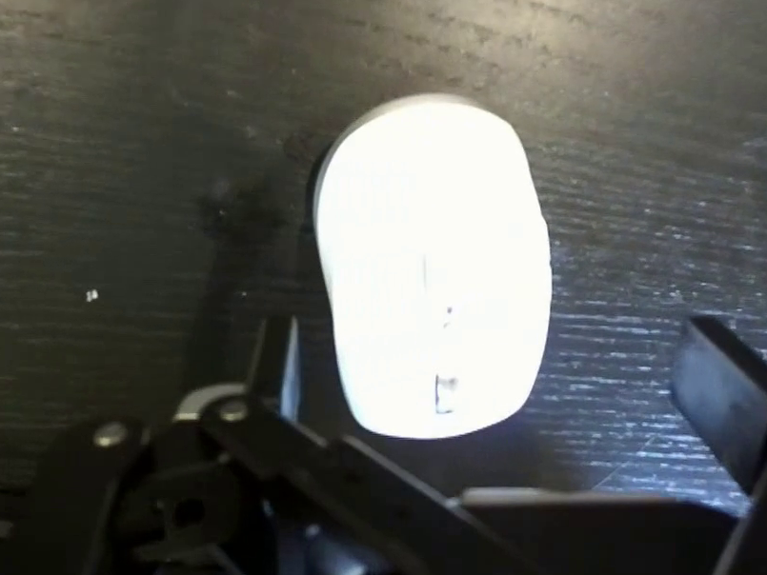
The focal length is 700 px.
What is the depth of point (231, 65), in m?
0.195
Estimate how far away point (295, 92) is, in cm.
19.8
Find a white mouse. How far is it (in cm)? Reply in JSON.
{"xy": [429, 225], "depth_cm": 18.5}
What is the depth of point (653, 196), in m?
0.213
